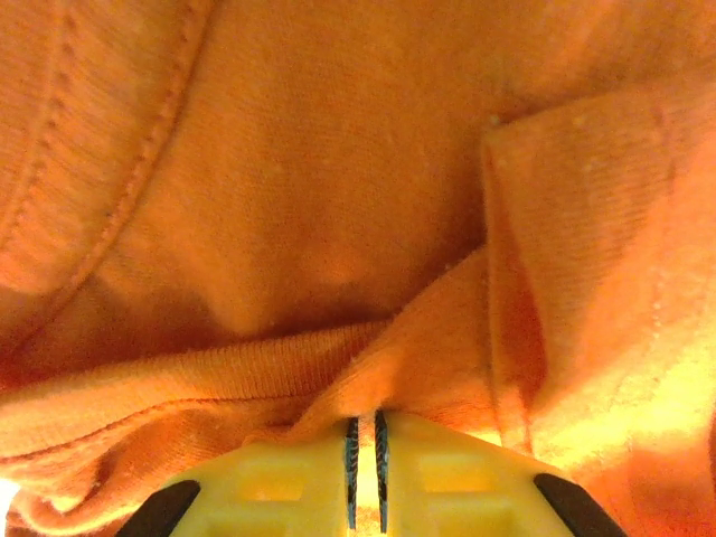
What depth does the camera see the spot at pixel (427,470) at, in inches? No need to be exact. 3
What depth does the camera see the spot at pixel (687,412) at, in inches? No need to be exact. 4
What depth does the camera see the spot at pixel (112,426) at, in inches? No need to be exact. 3
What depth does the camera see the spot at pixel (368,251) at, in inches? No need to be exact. 3
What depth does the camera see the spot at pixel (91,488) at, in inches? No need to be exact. 3
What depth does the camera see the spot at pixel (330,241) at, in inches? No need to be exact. 3
